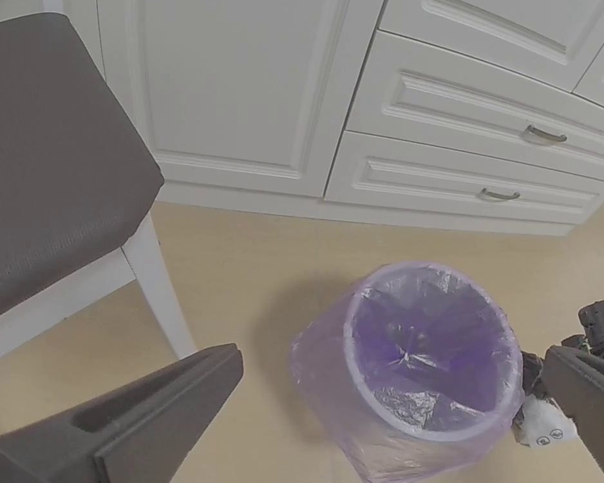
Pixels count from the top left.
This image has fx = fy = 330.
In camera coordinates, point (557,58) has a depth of 39 cm.
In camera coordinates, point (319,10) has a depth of 38 cm.
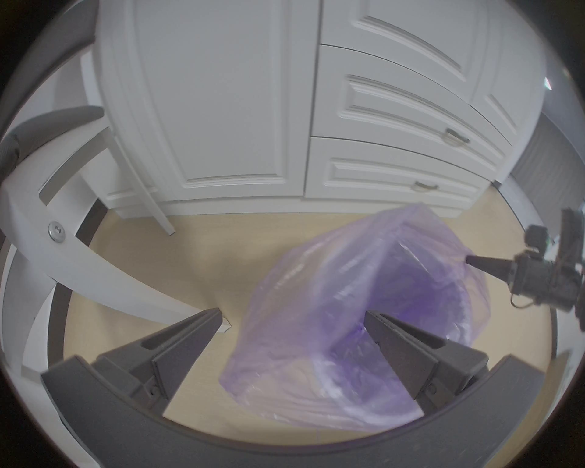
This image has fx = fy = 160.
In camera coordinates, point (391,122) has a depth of 27 cm.
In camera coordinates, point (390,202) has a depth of 48 cm.
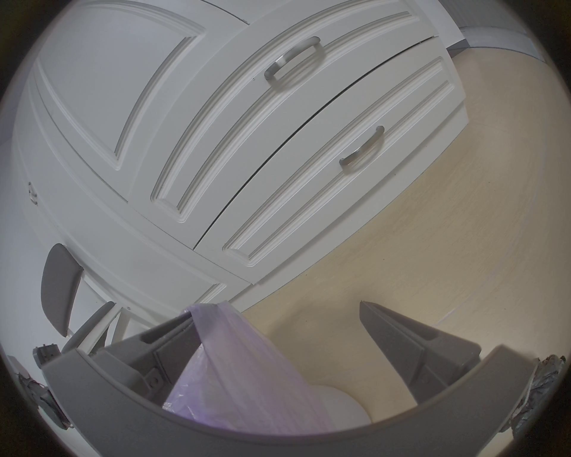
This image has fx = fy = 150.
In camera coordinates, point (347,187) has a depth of 28 cm.
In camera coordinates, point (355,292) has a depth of 28 cm.
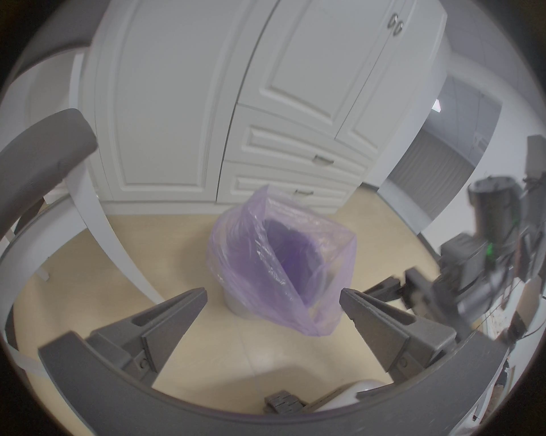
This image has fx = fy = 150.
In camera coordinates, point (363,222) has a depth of 112 cm.
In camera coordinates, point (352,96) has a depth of 40 cm.
